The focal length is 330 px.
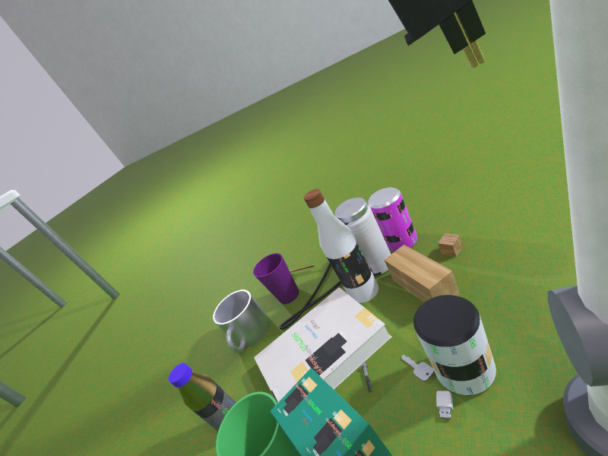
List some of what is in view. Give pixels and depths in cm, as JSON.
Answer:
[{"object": "bottle", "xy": [342, 250], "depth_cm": 55.7}, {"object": "jar", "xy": [365, 232], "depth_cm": 60.0}, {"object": "block", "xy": [420, 274], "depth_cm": 53.3}]

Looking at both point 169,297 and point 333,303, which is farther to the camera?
point 169,297

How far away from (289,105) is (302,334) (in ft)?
7.938

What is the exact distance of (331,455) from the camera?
27.7cm

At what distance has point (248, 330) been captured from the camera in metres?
0.649

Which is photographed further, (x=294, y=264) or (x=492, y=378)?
(x=294, y=264)

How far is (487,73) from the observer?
1.241 meters

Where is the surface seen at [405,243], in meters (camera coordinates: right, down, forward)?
(0.203, 0.031, 0.665)

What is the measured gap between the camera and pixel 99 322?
1.086 metres

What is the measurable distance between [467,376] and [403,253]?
240 mm

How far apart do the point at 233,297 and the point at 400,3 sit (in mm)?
584

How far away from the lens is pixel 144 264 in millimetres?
1330

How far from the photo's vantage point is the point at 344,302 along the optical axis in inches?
23.37

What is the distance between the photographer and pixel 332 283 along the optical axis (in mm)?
702

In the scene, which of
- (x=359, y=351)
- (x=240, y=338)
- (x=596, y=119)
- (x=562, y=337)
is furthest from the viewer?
(x=240, y=338)

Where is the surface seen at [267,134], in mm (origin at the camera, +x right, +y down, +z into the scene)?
(-246, -626, 2210)

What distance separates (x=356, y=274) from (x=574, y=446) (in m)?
0.338

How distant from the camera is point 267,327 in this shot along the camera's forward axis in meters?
0.682
